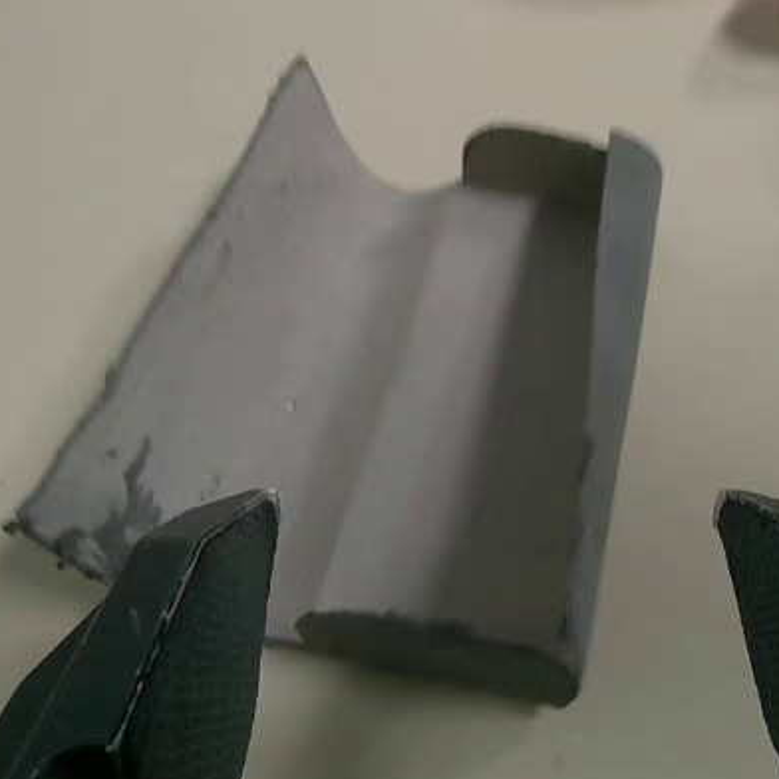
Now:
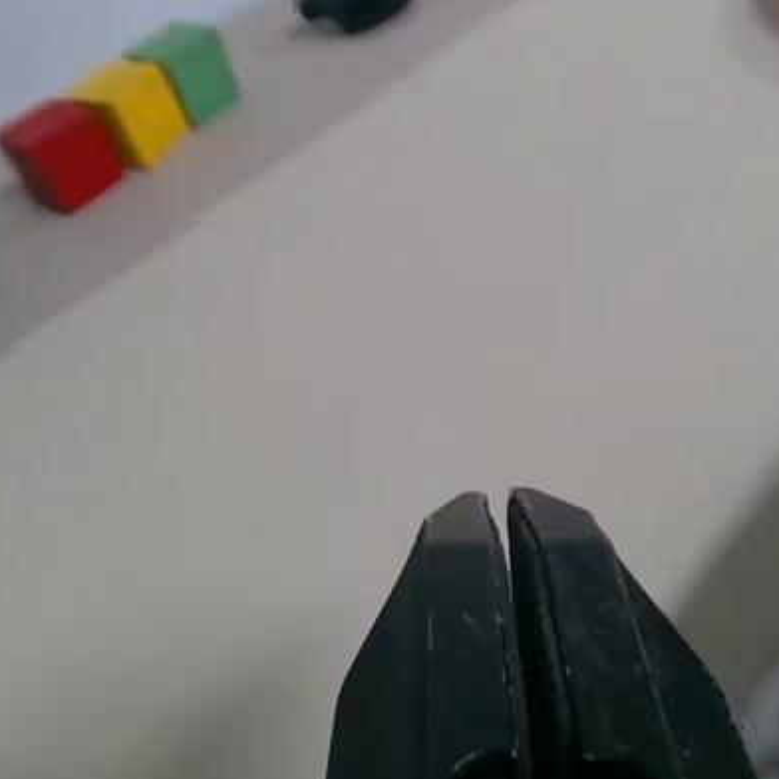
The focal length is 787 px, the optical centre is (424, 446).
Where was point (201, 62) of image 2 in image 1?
out of view
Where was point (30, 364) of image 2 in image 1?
out of view
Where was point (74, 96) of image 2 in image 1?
out of view
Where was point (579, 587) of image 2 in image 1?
on the gripper
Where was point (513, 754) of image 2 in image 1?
on the gripper
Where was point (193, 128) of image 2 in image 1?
out of view
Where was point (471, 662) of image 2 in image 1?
on the gripper
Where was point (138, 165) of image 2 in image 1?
out of view
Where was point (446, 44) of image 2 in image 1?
out of view
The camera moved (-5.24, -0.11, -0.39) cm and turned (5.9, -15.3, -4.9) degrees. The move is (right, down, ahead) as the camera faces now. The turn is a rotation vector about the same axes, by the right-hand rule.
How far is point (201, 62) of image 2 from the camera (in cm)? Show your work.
Same point in image 1: out of view, so can't triangulate
Depth by eye ≈ 42.7 cm
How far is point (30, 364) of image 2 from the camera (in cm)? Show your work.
Same point in image 1: out of view, so can't triangulate
Depth by eye ≈ 32.9 cm
